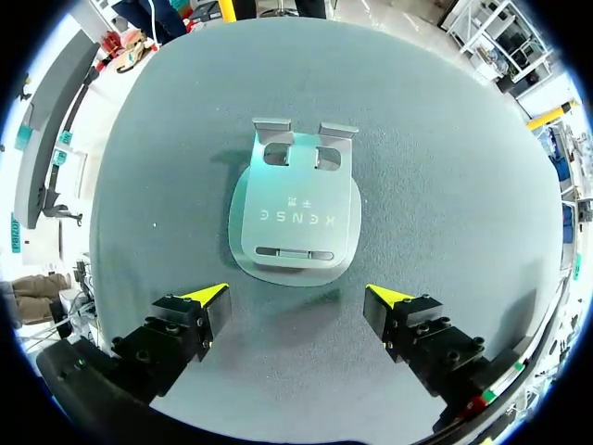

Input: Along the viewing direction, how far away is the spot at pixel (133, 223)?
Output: Estimated at 0.119 m.
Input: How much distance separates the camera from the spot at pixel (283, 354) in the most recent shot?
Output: Its depth is about 0.116 m.
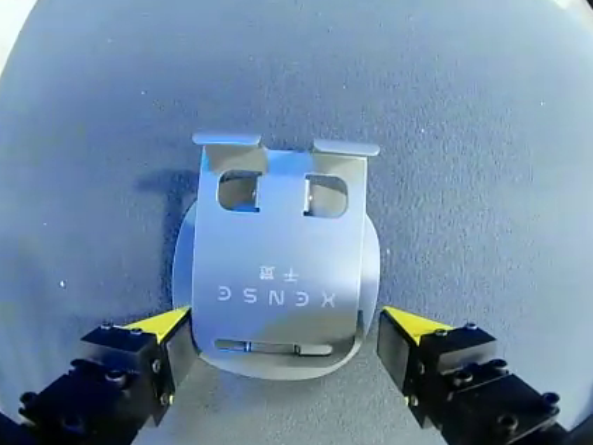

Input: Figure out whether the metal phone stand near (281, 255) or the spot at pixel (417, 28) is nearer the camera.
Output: Should be the metal phone stand near (281, 255).
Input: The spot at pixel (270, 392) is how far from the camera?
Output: About 0.116 m from the camera.
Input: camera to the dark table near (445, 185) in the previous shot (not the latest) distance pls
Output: Its depth is about 0.129 m.
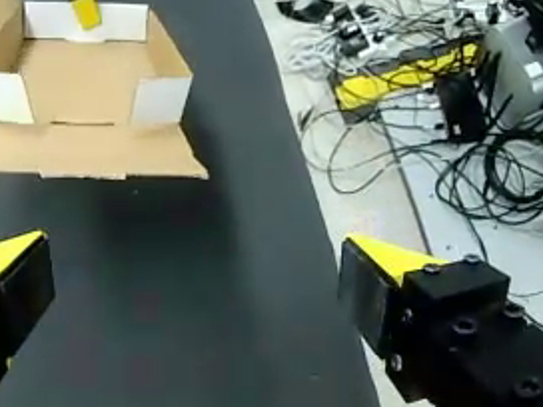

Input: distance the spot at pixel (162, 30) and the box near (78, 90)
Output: Estimated: 0.109 m.
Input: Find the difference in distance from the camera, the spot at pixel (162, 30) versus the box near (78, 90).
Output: About 0.060 m further away.
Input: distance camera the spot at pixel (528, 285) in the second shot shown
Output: I'd estimate 0.124 m.
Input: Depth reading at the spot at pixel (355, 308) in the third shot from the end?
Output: I'd estimate 0.120 m.
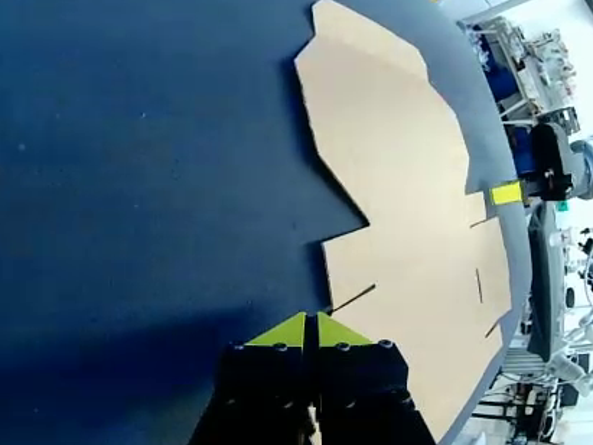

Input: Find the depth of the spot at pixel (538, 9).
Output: Maybe 2.560 m.
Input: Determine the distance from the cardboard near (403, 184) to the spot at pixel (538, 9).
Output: 5.212 m or so.
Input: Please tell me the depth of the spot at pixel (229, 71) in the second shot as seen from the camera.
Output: Around 0.118 m.
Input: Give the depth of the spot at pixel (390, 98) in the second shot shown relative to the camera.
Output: 0.122 m from the camera.
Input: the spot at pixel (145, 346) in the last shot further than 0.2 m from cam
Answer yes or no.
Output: no
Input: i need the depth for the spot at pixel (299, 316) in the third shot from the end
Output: Close to 0.099 m.
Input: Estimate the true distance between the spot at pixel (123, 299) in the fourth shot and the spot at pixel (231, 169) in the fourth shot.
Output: It comes to 0.072 m.
